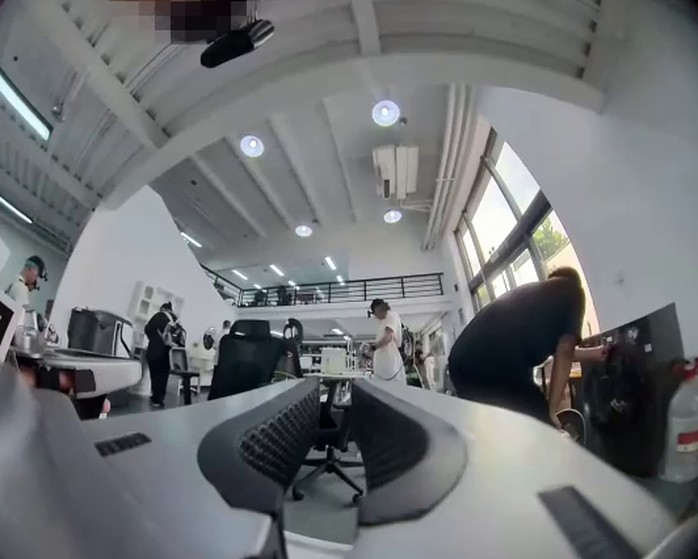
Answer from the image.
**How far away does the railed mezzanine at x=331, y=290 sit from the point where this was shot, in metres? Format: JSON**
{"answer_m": 7.29}

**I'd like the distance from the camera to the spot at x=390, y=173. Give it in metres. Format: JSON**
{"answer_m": 4.82}

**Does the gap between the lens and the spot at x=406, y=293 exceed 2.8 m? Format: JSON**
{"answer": true}

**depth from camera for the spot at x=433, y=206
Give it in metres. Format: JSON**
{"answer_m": 5.34}

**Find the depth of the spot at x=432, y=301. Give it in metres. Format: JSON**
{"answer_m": 6.28}

